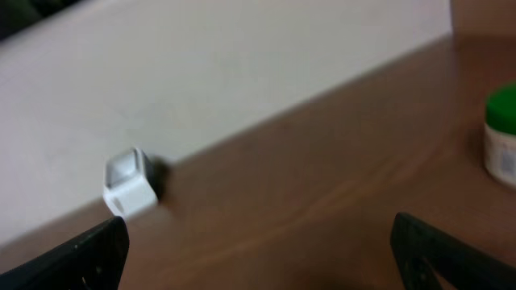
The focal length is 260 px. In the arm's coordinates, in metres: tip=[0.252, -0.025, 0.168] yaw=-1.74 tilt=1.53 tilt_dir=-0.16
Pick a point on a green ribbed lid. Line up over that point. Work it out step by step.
Green ribbed lid: pixel (501, 107)
Going straight down, the gripper lands: below the image
Error right in the image: about 0.174 m
Error up in the image: about 0.121 m
Image right, in the arm's axes = (cos(yaw), sin(yaw)) = (cos(-1.74), sin(-1.74)) = (-0.168, -0.986)
Image up, in the arm's axes = (-sin(yaw), cos(yaw)) = (0.986, -0.168)
Move = error right * image right + error up * image up = 0.174 * (-0.168, -0.986) + 0.121 * (0.986, -0.168) = (0.090, -0.192) m
New position = tip + move = (0.252, -0.025) + (0.090, -0.192) = (0.342, -0.217) m
Distance to move = sqrt(0.090^2 + (-0.192)^2) = 0.212 m
Lined up to begin with (within 0.02 m)? 0.212 >= 0.02, so no
